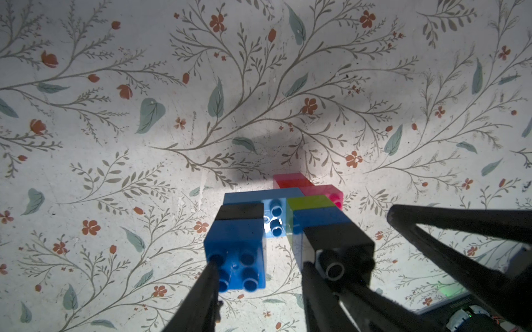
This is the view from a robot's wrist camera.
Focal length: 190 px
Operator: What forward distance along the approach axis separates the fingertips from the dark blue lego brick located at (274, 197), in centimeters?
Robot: roughly 5 centimeters
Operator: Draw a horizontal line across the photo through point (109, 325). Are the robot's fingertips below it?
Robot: no
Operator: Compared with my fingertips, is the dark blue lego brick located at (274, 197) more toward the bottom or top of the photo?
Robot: top
